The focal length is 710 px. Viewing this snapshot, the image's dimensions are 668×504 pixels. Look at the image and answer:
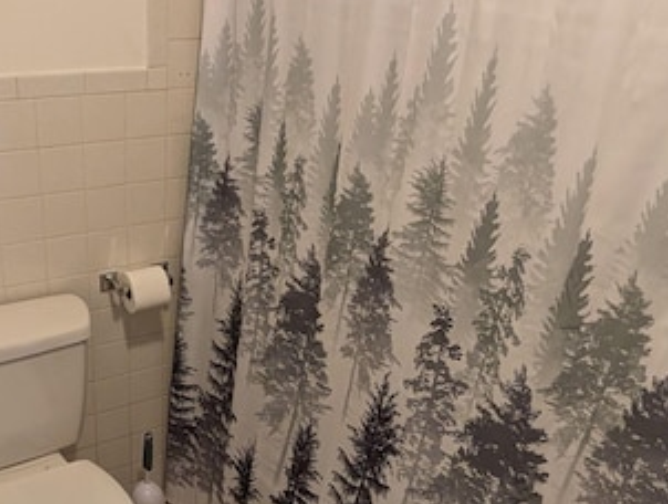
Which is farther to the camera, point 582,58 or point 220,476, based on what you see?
point 220,476

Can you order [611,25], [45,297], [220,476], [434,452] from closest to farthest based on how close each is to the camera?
[611,25] → [434,452] → [45,297] → [220,476]

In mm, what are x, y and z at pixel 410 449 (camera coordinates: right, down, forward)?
(130, 357, 1302)

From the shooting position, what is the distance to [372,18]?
4.05 ft

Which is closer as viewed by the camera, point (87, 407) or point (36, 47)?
point (36, 47)

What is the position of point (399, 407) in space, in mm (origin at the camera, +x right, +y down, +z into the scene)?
(110, 283, 1309)

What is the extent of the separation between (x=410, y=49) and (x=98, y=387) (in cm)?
114

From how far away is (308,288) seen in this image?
146 cm

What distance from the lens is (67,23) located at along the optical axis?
142 centimetres

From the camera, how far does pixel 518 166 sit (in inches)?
42.2

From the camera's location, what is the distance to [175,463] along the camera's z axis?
6.49ft

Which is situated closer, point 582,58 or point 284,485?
point 582,58

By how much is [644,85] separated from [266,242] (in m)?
0.81

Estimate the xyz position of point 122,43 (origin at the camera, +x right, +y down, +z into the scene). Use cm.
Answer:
(-46, -45, 151)

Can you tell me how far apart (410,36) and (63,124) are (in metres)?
0.75

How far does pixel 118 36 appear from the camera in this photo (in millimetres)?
1500

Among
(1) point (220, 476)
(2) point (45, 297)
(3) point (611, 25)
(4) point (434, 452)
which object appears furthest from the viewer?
(1) point (220, 476)

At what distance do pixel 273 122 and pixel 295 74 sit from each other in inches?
4.4

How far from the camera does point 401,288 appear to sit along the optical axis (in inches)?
49.8

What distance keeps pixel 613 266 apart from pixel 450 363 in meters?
0.32

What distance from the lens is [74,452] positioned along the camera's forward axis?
1.77 m

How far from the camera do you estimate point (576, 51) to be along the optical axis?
100 centimetres

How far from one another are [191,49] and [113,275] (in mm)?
554
